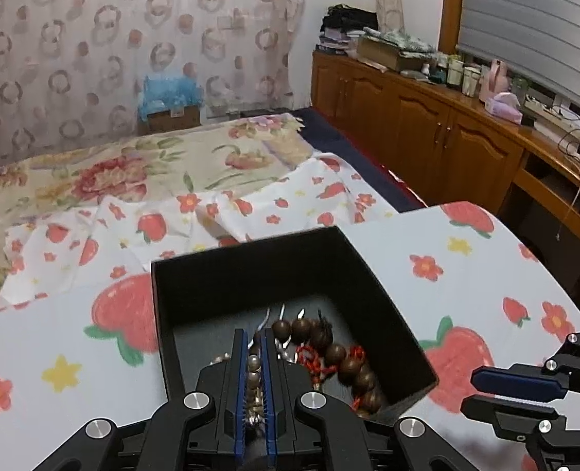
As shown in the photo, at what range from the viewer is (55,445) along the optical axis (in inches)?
4.91

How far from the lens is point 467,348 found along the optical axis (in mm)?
214

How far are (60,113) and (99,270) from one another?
155.7 centimetres

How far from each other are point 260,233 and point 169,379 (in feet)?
1.820

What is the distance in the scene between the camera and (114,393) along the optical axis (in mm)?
163

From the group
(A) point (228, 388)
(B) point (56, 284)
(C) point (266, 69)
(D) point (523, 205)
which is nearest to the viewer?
(A) point (228, 388)

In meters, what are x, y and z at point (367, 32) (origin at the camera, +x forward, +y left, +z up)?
(1.427, -0.445, 1.099)

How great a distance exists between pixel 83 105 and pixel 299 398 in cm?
200.8

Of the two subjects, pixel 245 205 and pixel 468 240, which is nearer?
pixel 468 240

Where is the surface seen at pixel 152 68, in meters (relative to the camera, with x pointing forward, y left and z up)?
(1.567, 0.780, 1.019)

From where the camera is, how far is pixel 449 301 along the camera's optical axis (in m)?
0.250

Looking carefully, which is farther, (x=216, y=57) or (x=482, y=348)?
(x=216, y=57)

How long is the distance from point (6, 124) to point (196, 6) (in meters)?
1.327

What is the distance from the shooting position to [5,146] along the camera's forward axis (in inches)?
50.70

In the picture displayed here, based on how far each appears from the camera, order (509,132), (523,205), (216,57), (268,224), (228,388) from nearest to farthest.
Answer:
(228,388)
(268,224)
(509,132)
(523,205)
(216,57)

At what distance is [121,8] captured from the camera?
1.241m

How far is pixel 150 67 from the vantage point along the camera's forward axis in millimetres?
1559

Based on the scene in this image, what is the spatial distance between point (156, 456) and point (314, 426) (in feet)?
0.129

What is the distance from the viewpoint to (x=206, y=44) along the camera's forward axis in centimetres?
162.1

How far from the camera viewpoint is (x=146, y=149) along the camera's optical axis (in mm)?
1041

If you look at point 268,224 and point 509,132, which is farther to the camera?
point 509,132

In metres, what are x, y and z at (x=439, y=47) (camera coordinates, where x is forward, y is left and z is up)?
(1.480, -0.911, 1.119)

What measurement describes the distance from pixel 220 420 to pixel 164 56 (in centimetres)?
199.2
